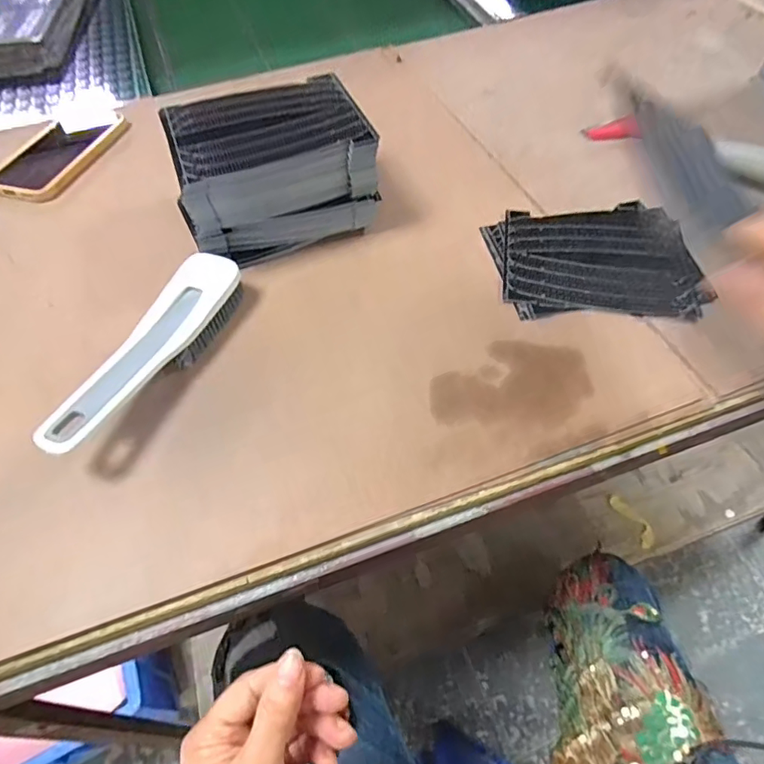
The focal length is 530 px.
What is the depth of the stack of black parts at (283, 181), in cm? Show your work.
Opposite edges: (178, 182), (379, 139)
Real span across the line of sight ≈ 18.6 cm
Span in the image = √((379 − 178)² + (182 − 139)²) = 206 px
Depth = focal length × real span / span in the image = 530 × 18.6 / 206 = 47.9 cm
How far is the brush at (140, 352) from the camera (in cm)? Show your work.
Opposite edges: (231, 259), (60, 454)
Real span across the line of sight ≈ 19.5 cm
Span in the image = √((231 − 60)² + (454 − 259)²) = 259 px
Depth = focal length × real span / span in the image = 530 × 19.5 / 259 = 39.9 cm
